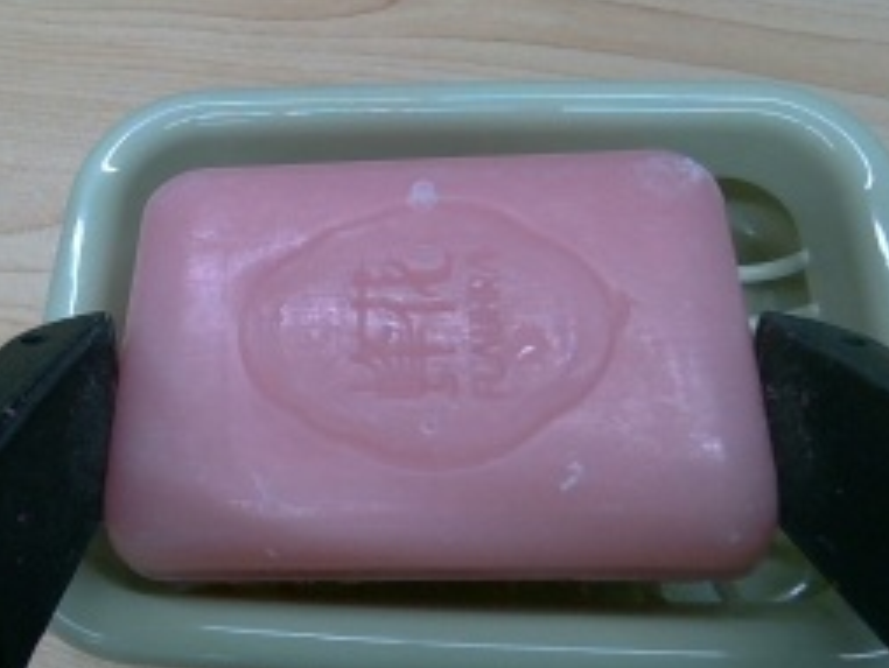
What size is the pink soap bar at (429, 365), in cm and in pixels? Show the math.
Physical size ~ 6.9 cm
Edges: (124, 365), (754, 365)
Apparent size = 754 - 124 = 630 px
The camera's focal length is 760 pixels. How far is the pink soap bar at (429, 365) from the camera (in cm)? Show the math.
Distance from the camera = focal length * physical size / apparent size = 760 * 6.9 / 630 = 8.3 cm
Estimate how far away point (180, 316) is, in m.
0.10
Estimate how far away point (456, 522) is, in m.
0.09
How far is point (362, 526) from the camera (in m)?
0.09
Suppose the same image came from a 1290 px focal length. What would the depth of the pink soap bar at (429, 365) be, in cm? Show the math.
Distance from the camera = focal length * physical size / apparent size = 1290 * 6.9 / 630 = 14.1 cm
